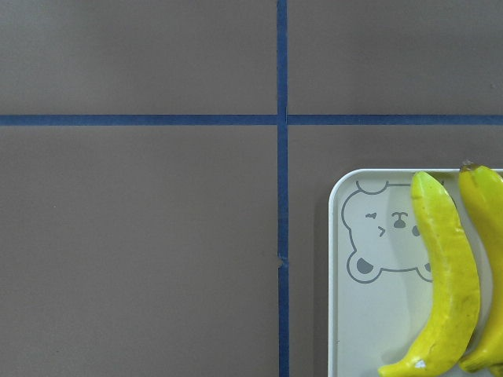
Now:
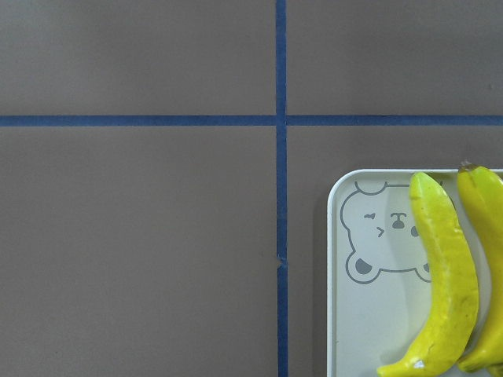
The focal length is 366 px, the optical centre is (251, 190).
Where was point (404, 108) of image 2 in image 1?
[405, 108]
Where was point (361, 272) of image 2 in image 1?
[362, 272]
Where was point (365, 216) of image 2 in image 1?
[367, 215]
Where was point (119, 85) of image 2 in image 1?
[120, 84]
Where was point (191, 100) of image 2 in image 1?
[192, 100]
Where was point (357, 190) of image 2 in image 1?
[359, 189]
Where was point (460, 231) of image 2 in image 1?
[461, 230]
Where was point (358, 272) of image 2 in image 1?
[360, 271]
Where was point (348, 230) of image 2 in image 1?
[349, 229]
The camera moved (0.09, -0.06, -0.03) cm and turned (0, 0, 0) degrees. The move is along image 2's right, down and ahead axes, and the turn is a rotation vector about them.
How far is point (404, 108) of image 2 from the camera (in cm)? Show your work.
Match in image 1: (405, 108)
Lens distortion: small
With the camera's turn undone = (405, 108) rotated by (0, 0, 0) degrees = (405, 108)
Disparity in x = 405 − 404 = 1 px, too small to triangulate
Estimated depth ≈ 35.5 cm
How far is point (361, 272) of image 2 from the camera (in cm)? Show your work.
Match in image 1: (362, 272)
Lens distortion: small
With the camera's turn undone = (362, 272) rotated by (0, 0, 0) degrees = (362, 272)
Disparity in x = 362 − 361 = 1 px, too small to triangulate
Estimated depth ≈ 35.5 cm
